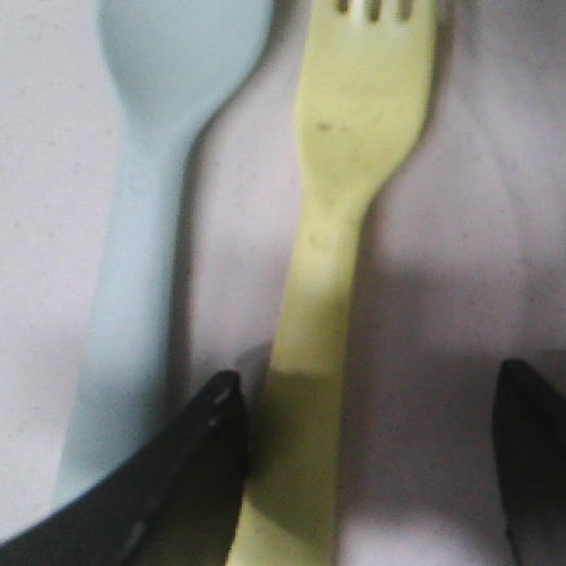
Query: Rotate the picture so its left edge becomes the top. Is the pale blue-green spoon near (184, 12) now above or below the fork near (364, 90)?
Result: above
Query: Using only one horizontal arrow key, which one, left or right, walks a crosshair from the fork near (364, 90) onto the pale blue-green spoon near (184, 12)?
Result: left
